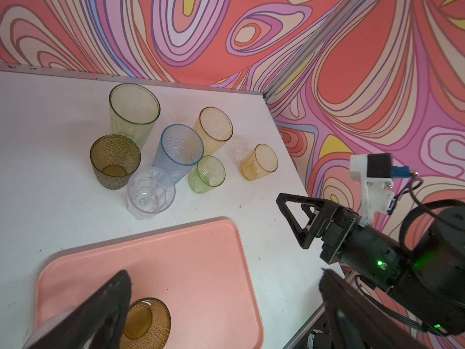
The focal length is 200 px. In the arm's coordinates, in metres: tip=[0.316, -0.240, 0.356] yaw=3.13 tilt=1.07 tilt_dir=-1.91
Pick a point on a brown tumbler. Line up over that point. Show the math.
Brown tumbler: at (115, 161)
Going straight down, the gripper lands at: (125, 289)
Gap right in the image ≈ -0.071 m
Gap up in the image ≈ 0.215 m
Image right, in the arm's axes = (cos(yaw), sin(yaw)) = (cos(3.13), sin(3.13)) = (-1.000, 0.012)
Image up, in the arm's axes = (-sin(yaw), cos(yaw)) = (-0.012, -1.000)
Move = gap right × image right + gap up × image up = -0.071 × (-1.000, 0.012) + 0.215 × (-0.012, -1.000) = (0.068, -0.216) m
New position = tip + move = (0.316, -0.240) + (0.068, -0.216) = (0.384, -0.456) m
Distance to move = √(0.068² + (-0.216)²) = 0.226 m
Lined up before moving (within 0.02 m)? 0.226 ≥ 0.02, so no
